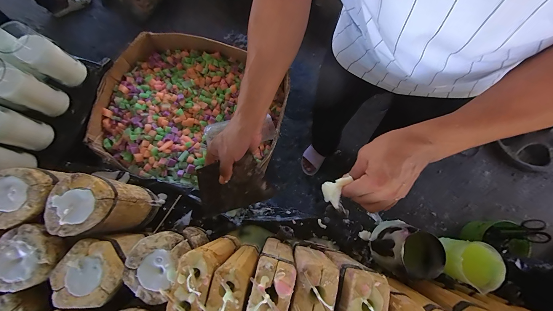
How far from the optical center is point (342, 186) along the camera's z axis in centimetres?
35.7

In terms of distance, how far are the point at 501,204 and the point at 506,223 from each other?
18.0 centimetres

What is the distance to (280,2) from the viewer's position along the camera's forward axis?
0.369 metres

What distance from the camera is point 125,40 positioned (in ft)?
4.827

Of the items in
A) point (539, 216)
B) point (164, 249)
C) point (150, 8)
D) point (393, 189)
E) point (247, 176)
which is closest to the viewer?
point (393, 189)

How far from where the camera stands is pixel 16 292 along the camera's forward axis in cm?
32.7

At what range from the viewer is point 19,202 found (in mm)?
341

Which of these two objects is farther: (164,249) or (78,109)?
(78,109)

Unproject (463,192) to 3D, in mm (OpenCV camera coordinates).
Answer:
(956, 192, 1200)

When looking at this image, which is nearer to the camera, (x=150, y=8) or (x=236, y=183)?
(x=236, y=183)

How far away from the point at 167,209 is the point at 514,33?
571 mm

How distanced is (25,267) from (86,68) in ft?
1.425

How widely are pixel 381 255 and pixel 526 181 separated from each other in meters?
1.328

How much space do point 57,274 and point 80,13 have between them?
174.3cm

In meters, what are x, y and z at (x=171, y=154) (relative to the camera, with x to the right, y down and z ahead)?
(-0.260, -0.003, 0.581)

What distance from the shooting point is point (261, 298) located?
0.275m

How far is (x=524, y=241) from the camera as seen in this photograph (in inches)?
39.49

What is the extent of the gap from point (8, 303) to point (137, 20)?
5.081 ft

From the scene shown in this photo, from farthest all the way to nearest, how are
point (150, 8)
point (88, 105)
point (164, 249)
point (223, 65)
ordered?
1. point (150, 8)
2. point (223, 65)
3. point (88, 105)
4. point (164, 249)

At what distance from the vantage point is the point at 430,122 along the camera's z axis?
30.5cm

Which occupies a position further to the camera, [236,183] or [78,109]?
[78,109]

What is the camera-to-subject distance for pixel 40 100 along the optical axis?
19.09 inches

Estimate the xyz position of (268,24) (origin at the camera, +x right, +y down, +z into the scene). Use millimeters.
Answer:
(-12, -216, 386)
